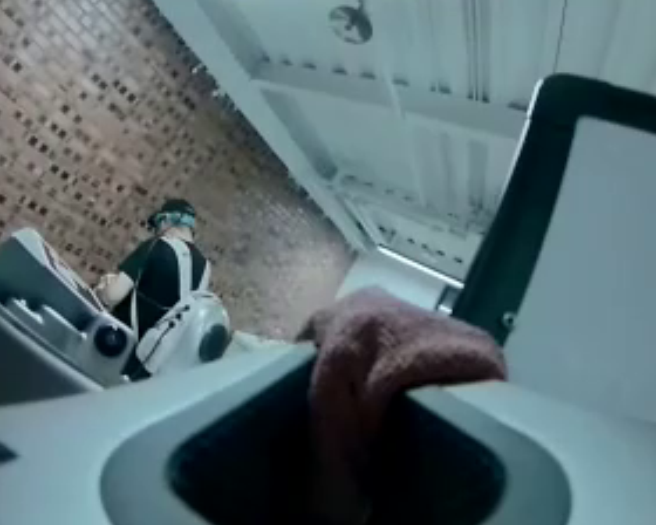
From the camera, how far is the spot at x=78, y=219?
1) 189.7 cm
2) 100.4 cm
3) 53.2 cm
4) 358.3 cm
1
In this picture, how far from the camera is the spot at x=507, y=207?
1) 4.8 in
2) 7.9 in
1
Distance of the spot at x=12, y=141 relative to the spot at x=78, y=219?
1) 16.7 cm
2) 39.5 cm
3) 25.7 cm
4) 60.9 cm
4
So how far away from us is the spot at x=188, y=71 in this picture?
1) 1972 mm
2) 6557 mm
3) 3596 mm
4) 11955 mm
1
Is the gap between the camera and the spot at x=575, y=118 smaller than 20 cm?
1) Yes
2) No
1
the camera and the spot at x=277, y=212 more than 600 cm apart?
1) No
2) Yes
1
